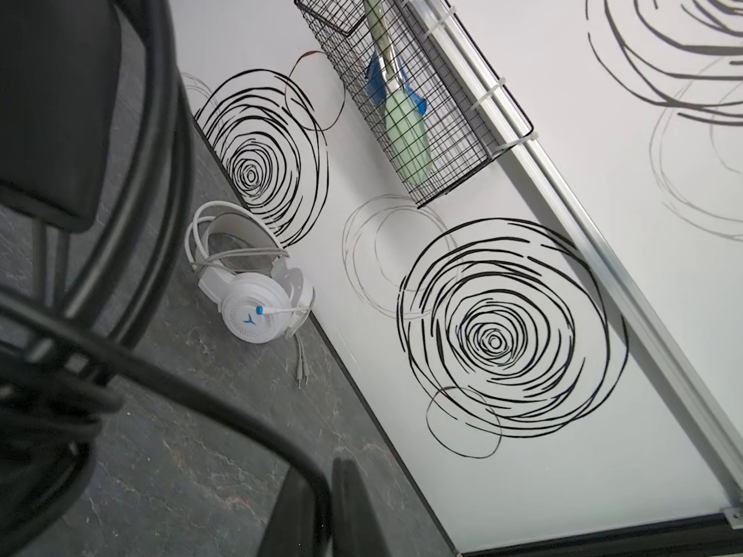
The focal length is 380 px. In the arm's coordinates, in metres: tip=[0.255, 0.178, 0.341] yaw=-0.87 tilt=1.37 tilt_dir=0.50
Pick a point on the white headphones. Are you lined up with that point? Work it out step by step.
White headphones: at (262, 302)
Where the gripper would land if it went straight down: below the picture
Gap right in the picture ~ 0.138 m
Gap up in the picture ~ 0.285 m
Picture right, in the arm's axes = (cos(yaw), sin(yaw)) = (cos(-0.87), sin(-0.87)) = (0.645, -0.764)
Picture up, in the arm's axes = (-sin(yaw), cos(yaw)) = (0.764, 0.645)
Move = gap right * picture right + gap up * picture up = 0.138 * (0.645, -0.764) + 0.285 * (0.764, 0.645) = (0.307, 0.078) m
Target = tip + move = (0.255, 0.178) + (0.307, 0.078) = (0.562, 0.256) m
Distance to move = sqrt(0.307**2 + 0.078**2) = 0.317 m
Lined up (within 0.02 m)? 0.317 >= 0.02, so no
